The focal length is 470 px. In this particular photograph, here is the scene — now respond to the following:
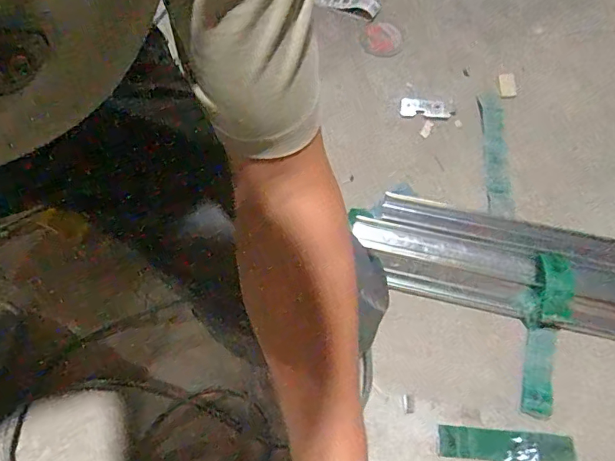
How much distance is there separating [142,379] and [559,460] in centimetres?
59.0

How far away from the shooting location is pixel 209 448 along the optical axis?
641 millimetres

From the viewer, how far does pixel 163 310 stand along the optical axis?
27.38 inches

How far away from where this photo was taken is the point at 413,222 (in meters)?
0.766

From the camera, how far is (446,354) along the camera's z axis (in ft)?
2.257

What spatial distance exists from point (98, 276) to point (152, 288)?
85mm

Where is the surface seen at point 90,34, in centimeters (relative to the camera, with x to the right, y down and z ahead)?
(-11.0, -10.0, 23.6)

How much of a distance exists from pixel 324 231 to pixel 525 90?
0.942m

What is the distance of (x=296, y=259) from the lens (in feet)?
1.041

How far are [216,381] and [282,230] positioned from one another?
0.426 m

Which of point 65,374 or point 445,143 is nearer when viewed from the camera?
point 65,374

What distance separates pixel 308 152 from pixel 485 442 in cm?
53.7

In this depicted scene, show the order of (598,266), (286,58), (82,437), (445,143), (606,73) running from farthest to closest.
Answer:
(606,73), (445,143), (598,266), (82,437), (286,58)

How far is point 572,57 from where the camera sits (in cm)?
97.0

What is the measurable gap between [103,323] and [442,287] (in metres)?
0.519

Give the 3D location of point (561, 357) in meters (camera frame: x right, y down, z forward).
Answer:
(0.369, 0.185, 0.677)

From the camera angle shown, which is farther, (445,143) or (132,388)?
(445,143)

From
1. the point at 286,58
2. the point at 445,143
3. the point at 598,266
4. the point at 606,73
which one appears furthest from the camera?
the point at 606,73

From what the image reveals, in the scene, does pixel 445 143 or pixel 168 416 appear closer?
pixel 168 416

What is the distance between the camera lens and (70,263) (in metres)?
0.712

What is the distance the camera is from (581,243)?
74.7cm

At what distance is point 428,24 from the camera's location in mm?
940

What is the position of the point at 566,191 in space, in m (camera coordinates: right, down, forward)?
(0.537, -0.081, 0.965)
